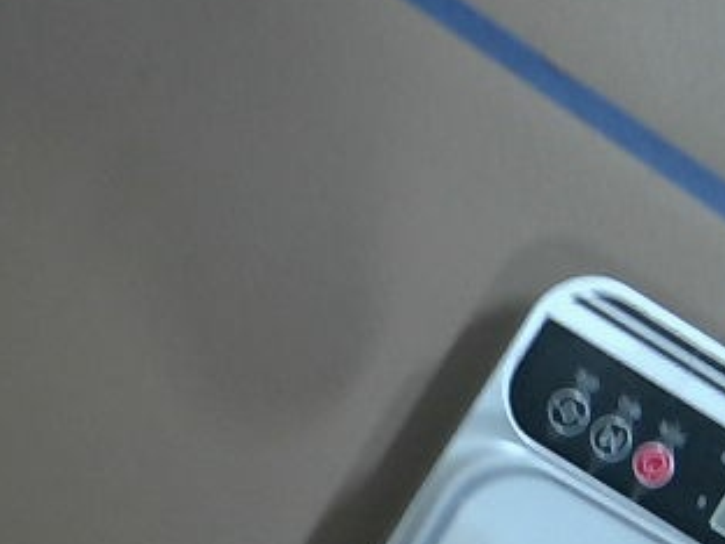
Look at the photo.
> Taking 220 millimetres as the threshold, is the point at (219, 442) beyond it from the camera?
yes
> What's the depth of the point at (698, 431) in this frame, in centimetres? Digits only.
31.8
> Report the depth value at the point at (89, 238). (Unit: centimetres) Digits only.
30.5
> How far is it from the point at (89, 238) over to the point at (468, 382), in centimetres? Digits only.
11.9
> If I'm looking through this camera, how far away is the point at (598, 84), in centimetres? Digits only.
33.4
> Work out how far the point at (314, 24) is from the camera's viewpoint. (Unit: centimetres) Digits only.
31.9
